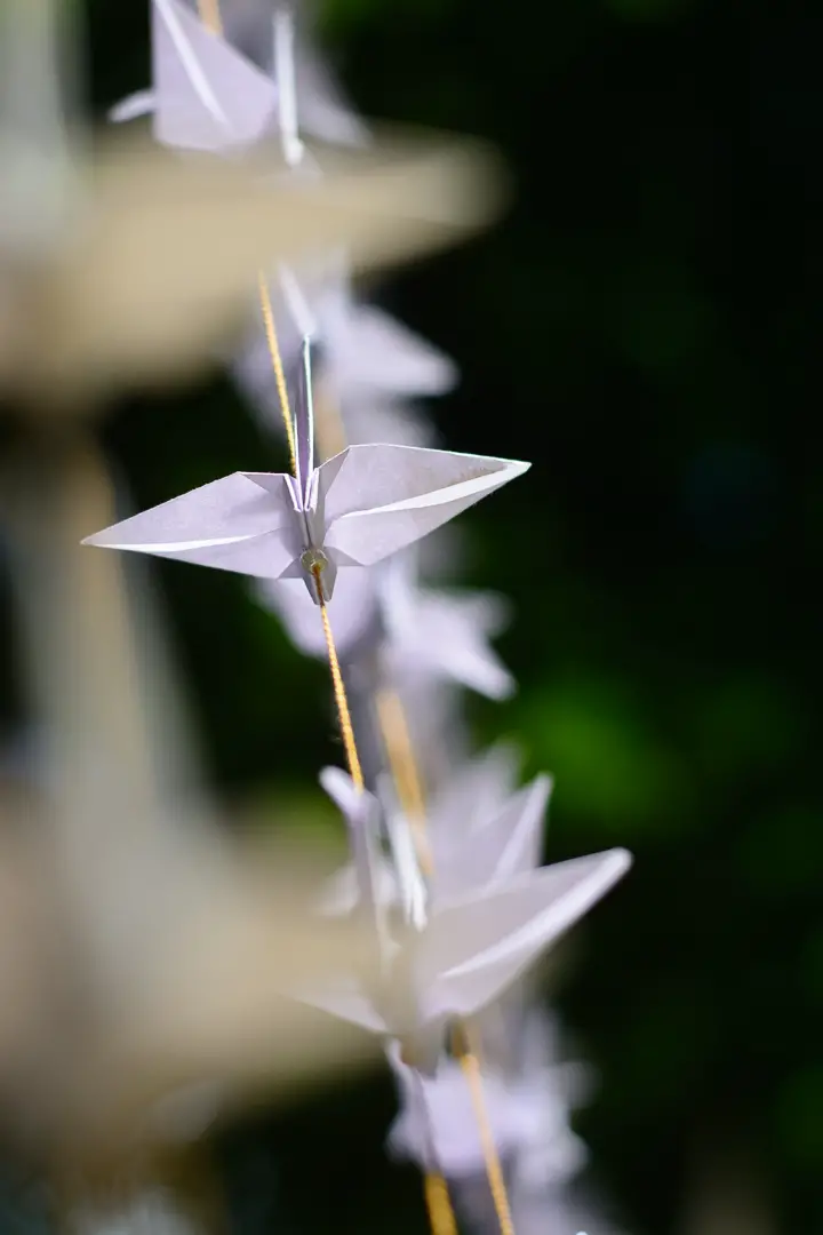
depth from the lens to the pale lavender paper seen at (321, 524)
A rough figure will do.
I'd estimate 29 cm.
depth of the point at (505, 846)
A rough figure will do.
I'd estimate 34 cm.
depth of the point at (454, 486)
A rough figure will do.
I'd estimate 28 cm.
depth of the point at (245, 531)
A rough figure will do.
I'd estimate 29 cm.
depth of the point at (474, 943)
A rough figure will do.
I'd estimate 30 cm.
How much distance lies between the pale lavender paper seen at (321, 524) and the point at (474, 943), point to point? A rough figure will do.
About 8 cm apart.
